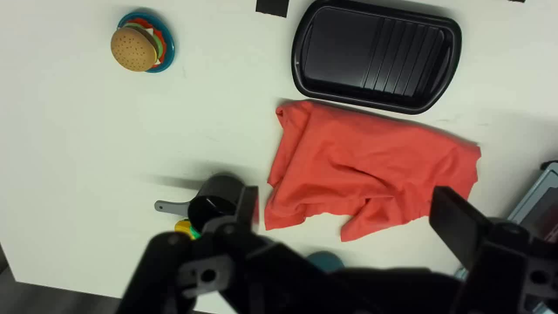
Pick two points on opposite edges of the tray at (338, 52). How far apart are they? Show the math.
Real size ≈ 25.9 cm
Edges: (292, 41), (455, 71)
Apparent size = sqrt((455 - 292)^2 + (71 - 41)^2) = 166 px
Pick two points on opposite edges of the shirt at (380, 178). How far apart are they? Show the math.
Real size ≈ 38.8 cm
Edges: (272, 163), (469, 192)
Apparent size = sqrt((469 - 272)^2 + (192 - 163)^2) = 199 px
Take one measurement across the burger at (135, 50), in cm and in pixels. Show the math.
Real size ≈ 7.7 cm
Edges: (124, 67), (153, 27)
Apparent size = sqrt((153 - 124)^2 + (67 - 27)^2) = 49 px
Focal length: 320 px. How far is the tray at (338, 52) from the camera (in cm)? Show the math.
Depth = focal length * real size / apparent size = 320 * 25.9 / 166 = 49.9 cm
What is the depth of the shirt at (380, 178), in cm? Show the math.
Depth = focal length * real size / apparent size = 320 * 38.8 / 199 = 62.4 cm
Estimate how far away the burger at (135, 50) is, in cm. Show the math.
Depth = focal length * real size / apparent size = 320 * 7.7 / 49 = 50.3 cm
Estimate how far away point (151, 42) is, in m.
0.484
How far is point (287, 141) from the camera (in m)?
0.605
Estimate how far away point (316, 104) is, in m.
0.569
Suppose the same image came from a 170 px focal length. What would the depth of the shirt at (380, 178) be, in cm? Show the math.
Depth = focal length * real size / apparent size = 170 * 38.8 / 199 = 33.1 cm
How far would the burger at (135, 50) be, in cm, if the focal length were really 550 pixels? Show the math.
Depth = focal length * real size / apparent size = 550 * 7.7 / 49 = 86.4 cm
